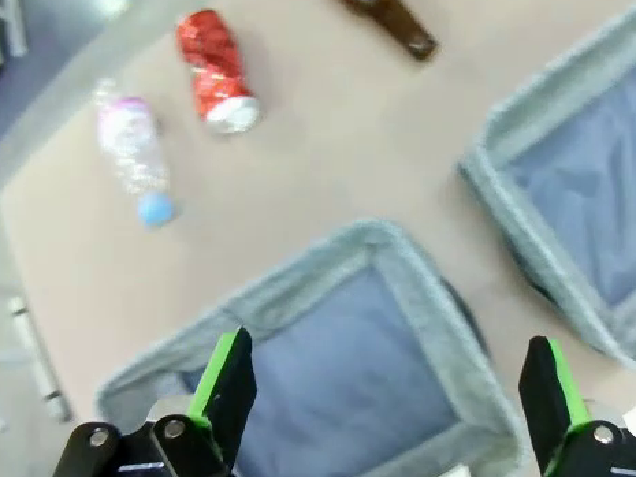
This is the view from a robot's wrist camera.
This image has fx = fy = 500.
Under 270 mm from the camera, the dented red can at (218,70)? no
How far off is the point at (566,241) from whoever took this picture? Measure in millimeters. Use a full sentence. The image puts the point at (566,241) at a depth of 379 mm.
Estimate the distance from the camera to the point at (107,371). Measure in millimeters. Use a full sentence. Along the camera's viewing axis, the point at (107,371) is 502 mm out.
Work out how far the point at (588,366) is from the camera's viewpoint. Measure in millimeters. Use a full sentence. In this image, the depth of the point at (588,366) is roughly 372 mm.
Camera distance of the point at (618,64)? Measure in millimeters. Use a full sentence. The camera sees the point at (618,64) at a depth of 370 mm.
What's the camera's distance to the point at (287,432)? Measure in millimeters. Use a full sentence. The point at (287,432) is at a depth of 434 mm.
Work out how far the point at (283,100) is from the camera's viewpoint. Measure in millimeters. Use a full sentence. From the lens, the point at (283,100) is about 474 mm away.
